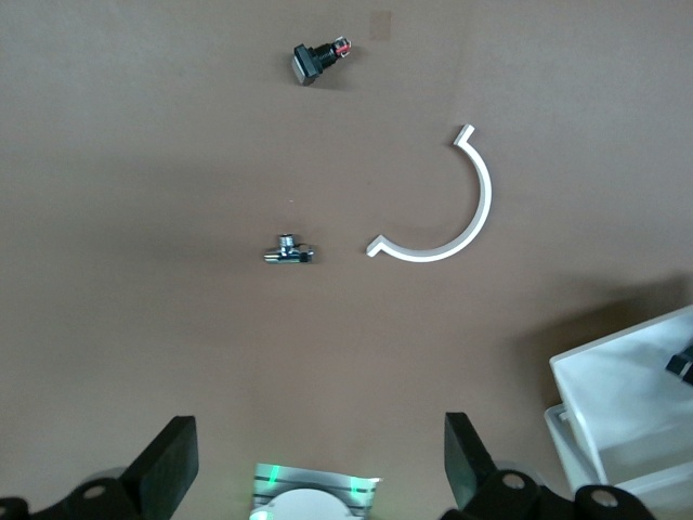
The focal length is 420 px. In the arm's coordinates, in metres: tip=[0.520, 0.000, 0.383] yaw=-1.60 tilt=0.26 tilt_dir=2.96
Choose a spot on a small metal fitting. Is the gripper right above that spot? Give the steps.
Small metal fitting: at (289, 254)
Going straight down, the gripper lands at: (352, 210)
Offset right in the picture: about -0.081 m
Offset up in the picture: about -0.050 m
Picture right, in the arm's axes = (cos(yaw), sin(yaw)) = (cos(-1.60), sin(-1.60)) = (-0.029, -1.000)
Picture up, in the arm's axes = (-sin(yaw), cos(yaw)) = (1.000, -0.029)
Move = offset right * picture right + offset up * picture up = -0.081 * (-0.029, -1.000) + (-0.050) * (1.000, -0.029) = (-0.048, 0.082) m
Target = tip + move = (0.520, 0.000) + (-0.048, 0.082) = (0.472, 0.082) m
Distance to move = sqrt((-0.048)^2 + 0.082^2) = 0.095 m
Lined up (within 0.02 m)? 0.095 >= 0.02, so no
